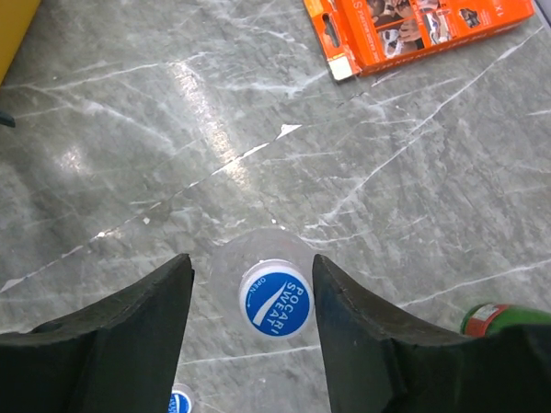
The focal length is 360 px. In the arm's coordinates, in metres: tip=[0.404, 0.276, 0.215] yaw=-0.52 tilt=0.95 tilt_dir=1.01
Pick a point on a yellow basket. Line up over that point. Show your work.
Yellow basket: at (2, 31)
Spot straight below the gripper: (250, 263)
Error right in the image ≈ -0.212 m
Error up in the image ≈ 0.190 m
Image right, in the arm's axes = (cos(yaw), sin(yaw)) = (cos(-0.52), sin(-0.52)) = (0.868, -0.497)
Image up, in the arm's axes = (-sin(yaw), cos(yaw)) = (0.497, 0.868)
Move = error right × image right + error up × image up = -0.212 × (0.868, -0.497) + 0.190 × (0.497, 0.868) = (-0.090, 0.270) m
New position = tip + move = (0.404, 0.276) + (-0.090, 0.270) = (0.314, 0.546) m
Length of the move = √((-0.090)² + 0.270²) = 0.285 m
Lined up before the move (within 0.02 m)? 0.285 ≥ 0.02, so no
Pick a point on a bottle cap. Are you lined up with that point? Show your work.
Bottle cap: at (276, 298)
Spot straight below the gripper: (250, 263)
Error right in the image ≈ 0.011 m
Error up in the image ≈ -0.012 m
Image right, in the arm's axes = (cos(yaw), sin(yaw)) = (cos(-0.52), sin(-0.52)) = (0.868, -0.497)
Image up, in the arm's axes = (-sin(yaw), cos(yaw)) = (0.497, 0.868)
Move = error right × image right + error up × image up = 0.011 × (0.868, -0.497) + (-0.012) × (0.497, 0.868) = (0.004, -0.016) m
New position = tip + move = (0.404, 0.276) + (0.004, -0.016) = (0.408, 0.260) m
Length of the move = √(0.004² + (-0.016)²) = 0.016 m
Lined up (within 0.02 m)? 0.016 < 0.02, so yes
